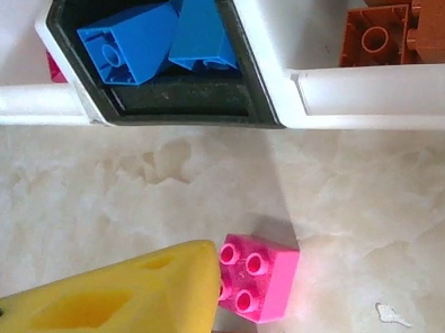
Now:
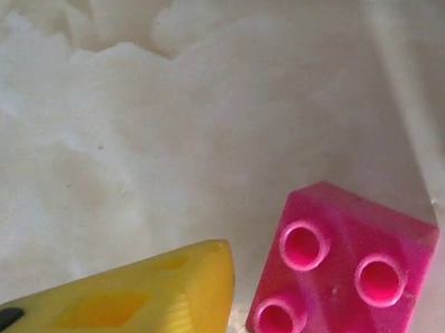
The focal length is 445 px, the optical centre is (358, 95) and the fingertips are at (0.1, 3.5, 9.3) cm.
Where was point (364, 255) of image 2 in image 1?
[249, 254]
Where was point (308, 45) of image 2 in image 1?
[246, 170]
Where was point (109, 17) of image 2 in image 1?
[162, 166]
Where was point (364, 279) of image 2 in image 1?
[249, 264]
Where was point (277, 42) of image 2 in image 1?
[234, 170]
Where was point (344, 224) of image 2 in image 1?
[246, 244]
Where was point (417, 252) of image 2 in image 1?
[273, 252]
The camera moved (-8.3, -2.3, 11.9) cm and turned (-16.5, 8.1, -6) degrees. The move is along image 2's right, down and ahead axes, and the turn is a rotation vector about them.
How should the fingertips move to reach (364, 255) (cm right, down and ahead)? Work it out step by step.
In image 1: (249, 254)
Lens distortion: small
Corrected for the turn = (249, 254) rotated by (16.5, -8.1, 6) degrees = (178, 108)
Shift in x = 178 - 364 = -186 px
Pixels from centre = 178 - 358 = -180 px
Depth = (focal length * move right - pixels from centre * move ahead) / shift = (445 * (-8.3) - (-180) * 11.9) / (-186) = (-3693.5 - (-2142)) / (-186) = -1551.5 / (-186) = 8.3 cm
Right of the camera = (x - centre x) * depth / focal length = (364 - 358) * 8.3 / 445 = 0.1 cm
Down from the camera = (y - centre y) * depth / focal length = (255 - 95) * 8.3 / 445 = 3.0 cm
Offset = (right, down, depth) - fingertips = (0.1, 3.0, 8.3) - (0.1, 3.5, 9.3) = (0.0, -0.5, -1.0) cm
Between the fingers? yes
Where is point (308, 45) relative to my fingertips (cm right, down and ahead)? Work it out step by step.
In image 1: (246, 170)
Lens distortion: small
Corrected for the turn = (246, 170) rotated by (16.5, -8.1, 6) degrees = (176, 25)
Shift in x = 176 - 308 = -132 px
Pixels from centre = 176 - 358 = -182 px
Depth = (focal length * move right - pixels from centre * move ahead) / shift = (445 * (-8.3) - (-182) * 11.9) / (-132) = (-3693.5 - (-2165.8)) / (-132) = -1527.7 / (-132) = 11.6 cm
Right of the camera = (x - centre x) * depth / focal length = (308 - 358) * 11.6 / 445 = -1.3 cm
Down from the camera = (y - centre y) * depth / focal length = (45 - 95) * 11.6 / 445 = -1.3 cm
Offset = (right, down, depth) - fingertips = (-1.3, -1.3, 11.6) - (0.1, 3.5, 9.3) = (-1.4, -4.8, 2.3) cm
Between the fingers? no
